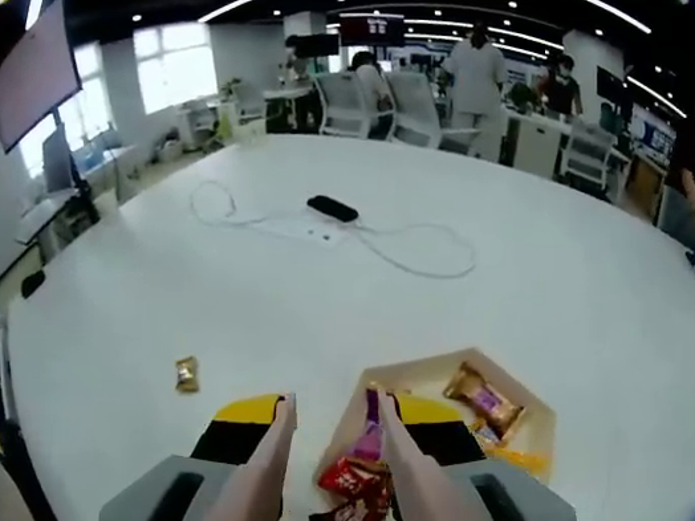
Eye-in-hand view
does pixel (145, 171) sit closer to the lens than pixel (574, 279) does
No
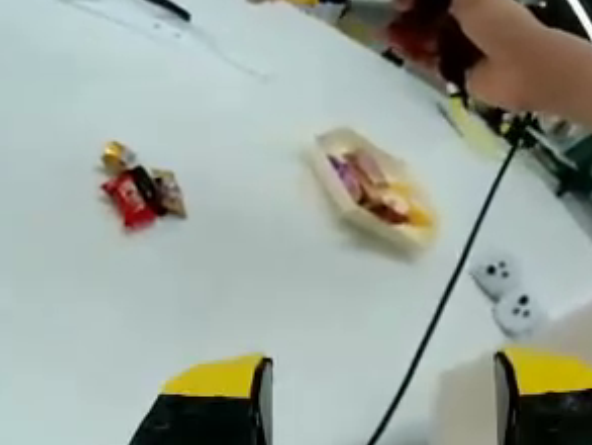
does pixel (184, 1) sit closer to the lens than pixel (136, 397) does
No
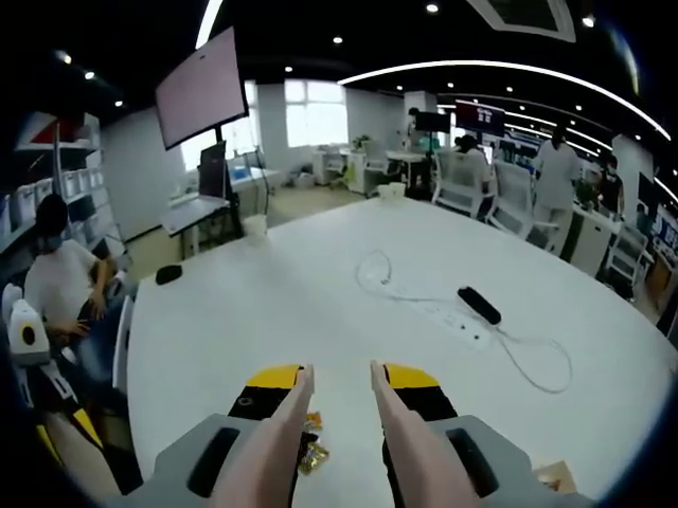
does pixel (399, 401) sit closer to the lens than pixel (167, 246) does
Yes
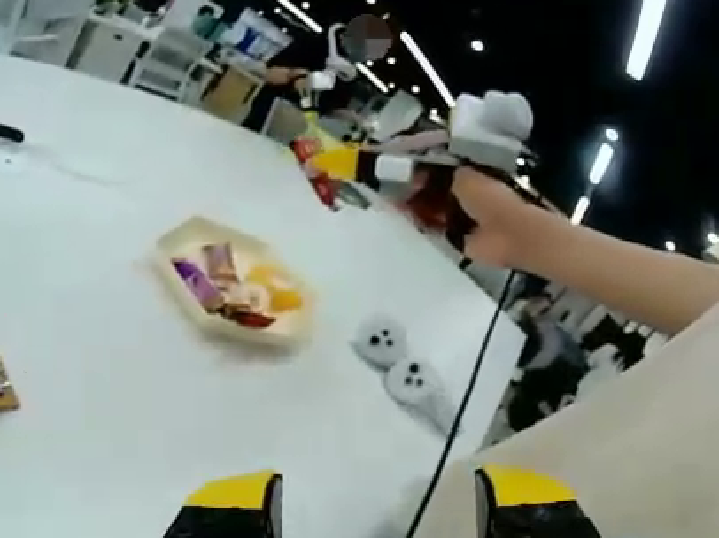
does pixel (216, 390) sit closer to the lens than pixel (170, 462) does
No
